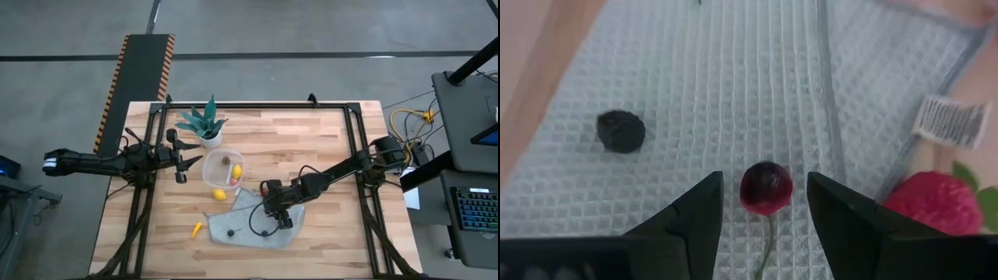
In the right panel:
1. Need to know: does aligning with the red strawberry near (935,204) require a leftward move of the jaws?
no
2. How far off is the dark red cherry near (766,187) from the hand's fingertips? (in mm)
3 mm from the fingertips.
